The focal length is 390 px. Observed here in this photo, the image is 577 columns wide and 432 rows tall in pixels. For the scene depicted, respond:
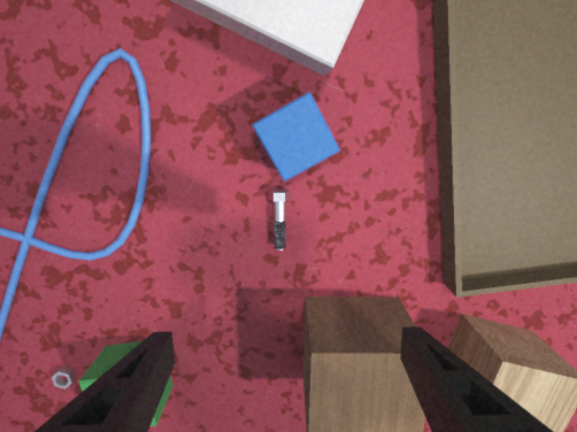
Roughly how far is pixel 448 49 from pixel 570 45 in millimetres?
62

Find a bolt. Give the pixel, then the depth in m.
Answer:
(279, 215), 0.188 m

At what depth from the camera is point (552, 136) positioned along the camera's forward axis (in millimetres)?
183

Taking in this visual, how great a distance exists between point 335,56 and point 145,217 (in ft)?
0.395

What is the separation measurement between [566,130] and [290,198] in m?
0.136

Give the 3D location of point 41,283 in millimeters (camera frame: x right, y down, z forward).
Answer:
(-129, 35, 205)

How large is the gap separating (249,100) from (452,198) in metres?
0.105

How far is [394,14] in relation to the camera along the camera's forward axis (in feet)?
0.564

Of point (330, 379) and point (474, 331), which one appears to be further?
point (474, 331)

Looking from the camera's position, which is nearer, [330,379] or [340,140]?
[330,379]

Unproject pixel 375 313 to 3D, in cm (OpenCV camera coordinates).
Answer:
(4.3, 4.8, 19.2)

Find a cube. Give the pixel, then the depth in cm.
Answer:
[295,137], 15.9 cm

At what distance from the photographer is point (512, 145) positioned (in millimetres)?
184

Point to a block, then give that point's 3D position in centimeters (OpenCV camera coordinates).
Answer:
(359,377), at (3.0, 6.7, 16.3)

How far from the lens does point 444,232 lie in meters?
0.196

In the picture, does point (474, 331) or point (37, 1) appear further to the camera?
point (474, 331)

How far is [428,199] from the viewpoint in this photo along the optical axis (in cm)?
19.4

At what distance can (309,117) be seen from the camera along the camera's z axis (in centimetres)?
15.7

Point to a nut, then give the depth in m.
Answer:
[61,380], 0.218 m

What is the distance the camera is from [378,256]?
0.202 m

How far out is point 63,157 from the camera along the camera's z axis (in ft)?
0.616
